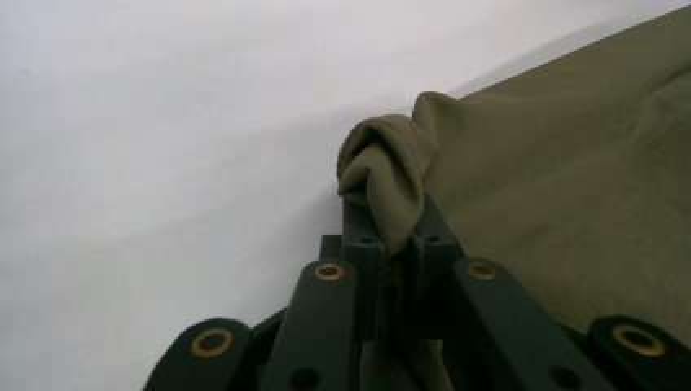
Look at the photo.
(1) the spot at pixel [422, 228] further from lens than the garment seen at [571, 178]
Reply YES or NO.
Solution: NO
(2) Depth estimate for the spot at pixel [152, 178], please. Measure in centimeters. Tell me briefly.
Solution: The range from the camera to the spot at pixel [152, 178] is 11.6 cm.
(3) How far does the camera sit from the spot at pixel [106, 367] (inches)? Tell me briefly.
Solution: The distance between the lens and the spot at pixel [106, 367] is 3.7 in.
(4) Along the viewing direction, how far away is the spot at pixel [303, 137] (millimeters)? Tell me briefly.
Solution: The camera is separated from the spot at pixel [303, 137] by 135 mm.
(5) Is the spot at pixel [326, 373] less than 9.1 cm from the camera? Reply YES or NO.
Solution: YES
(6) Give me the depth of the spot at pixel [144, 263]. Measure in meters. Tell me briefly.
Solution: The spot at pixel [144, 263] sits 0.106 m from the camera.
